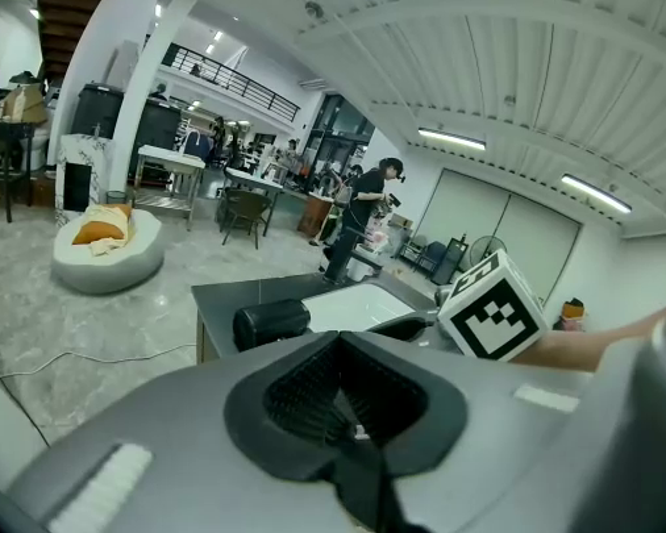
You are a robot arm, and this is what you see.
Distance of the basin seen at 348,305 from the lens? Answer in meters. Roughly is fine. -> 0.6
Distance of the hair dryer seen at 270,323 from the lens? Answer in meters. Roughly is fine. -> 0.3
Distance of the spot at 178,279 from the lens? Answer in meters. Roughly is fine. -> 1.3
